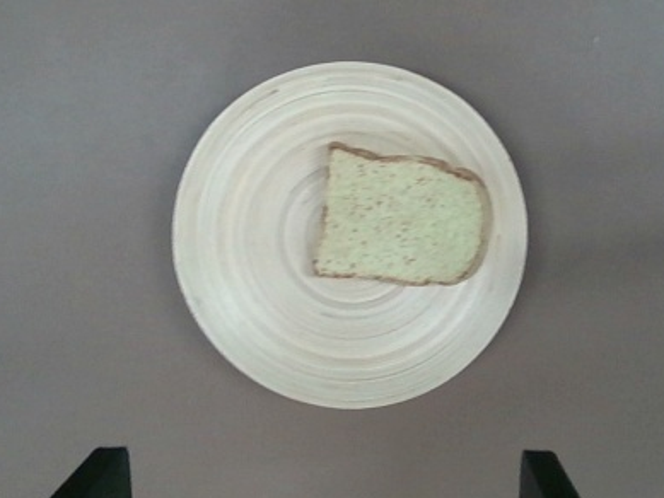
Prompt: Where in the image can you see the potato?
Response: No potato in this image.

